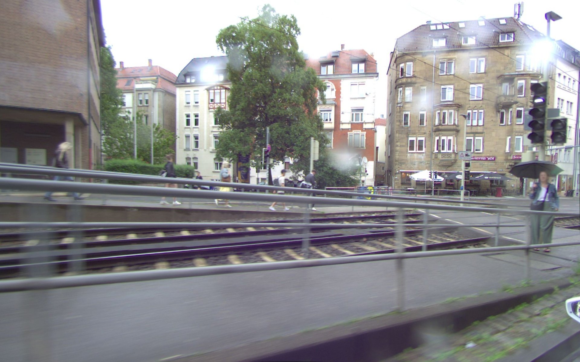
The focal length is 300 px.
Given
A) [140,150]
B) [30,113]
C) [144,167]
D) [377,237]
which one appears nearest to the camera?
[377,237]

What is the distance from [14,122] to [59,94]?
279 centimetres

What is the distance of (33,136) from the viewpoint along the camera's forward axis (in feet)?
57.1

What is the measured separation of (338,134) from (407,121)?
9.77m

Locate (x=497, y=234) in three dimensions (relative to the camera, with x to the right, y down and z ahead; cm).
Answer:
(510, 123, 737)

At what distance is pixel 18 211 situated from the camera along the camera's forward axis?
295 inches

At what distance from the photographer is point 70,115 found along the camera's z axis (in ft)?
48.9

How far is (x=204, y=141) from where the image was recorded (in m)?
48.5

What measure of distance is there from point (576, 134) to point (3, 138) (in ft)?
228

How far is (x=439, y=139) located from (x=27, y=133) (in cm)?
4233

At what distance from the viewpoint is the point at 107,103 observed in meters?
39.0

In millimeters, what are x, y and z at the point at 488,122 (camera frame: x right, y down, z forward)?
(26204, -7827, 39639)

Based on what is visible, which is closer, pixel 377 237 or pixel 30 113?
pixel 377 237

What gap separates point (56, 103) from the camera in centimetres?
1788

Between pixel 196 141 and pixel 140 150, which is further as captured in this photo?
pixel 196 141

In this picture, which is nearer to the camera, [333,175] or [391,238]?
[391,238]

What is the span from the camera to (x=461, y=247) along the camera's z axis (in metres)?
7.39

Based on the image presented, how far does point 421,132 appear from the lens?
4151cm

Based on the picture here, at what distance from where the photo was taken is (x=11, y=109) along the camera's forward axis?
13.6 metres

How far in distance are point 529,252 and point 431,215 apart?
6.37m

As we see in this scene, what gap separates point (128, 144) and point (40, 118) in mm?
11587

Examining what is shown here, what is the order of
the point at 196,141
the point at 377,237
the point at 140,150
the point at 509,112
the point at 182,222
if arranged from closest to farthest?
the point at 377,237 → the point at 182,222 → the point at 140,150 → the point at 509,112 → the point at 196,141

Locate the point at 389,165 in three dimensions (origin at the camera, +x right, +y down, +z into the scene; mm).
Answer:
(15533, -2708, 47538)
